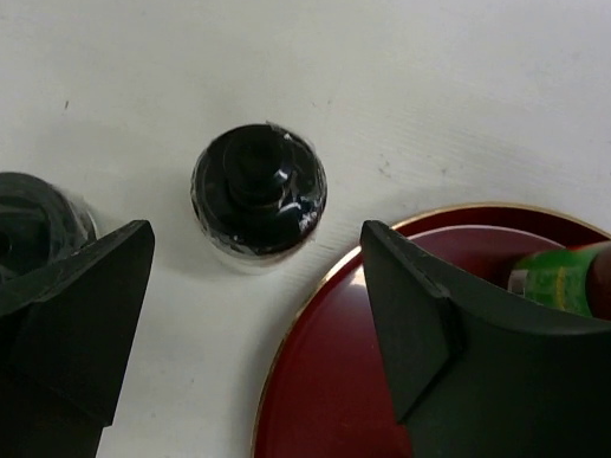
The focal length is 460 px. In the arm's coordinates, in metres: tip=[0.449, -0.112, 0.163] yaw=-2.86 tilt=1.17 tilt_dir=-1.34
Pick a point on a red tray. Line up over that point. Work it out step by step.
Red tray: pixel (324, 407)
Where the gripper would land: (248, 250)
Gap right in the image ≈ 0.051 m
Gap up in the image ≈ -0.078 m
Image right, in the arm's axes = (cos(yaw), sin(yaw)) = (cos(-2.86), sin(-2.86)) = (-0.961, -0.278)
Image up, in the arm's axes = (-sin(yaw), cos(yaw)) = (0.278, -0.961)
Move = gap right × image right + gap up × image up = 0.051 × (-0.961, -0.278) + (-0.078) × (0.278, -0.961) = (-0.071, 0.061) m
New position = tip + move = (0.449, -0.112) + (-0.071, 0.061) = (0.378, -0.051) m
Distance to move = √((-0.071)² + 0.061²) = 0.094 m
Lined up before the move (within 0.02 m)? 0.094 ≥ 0.02, so no
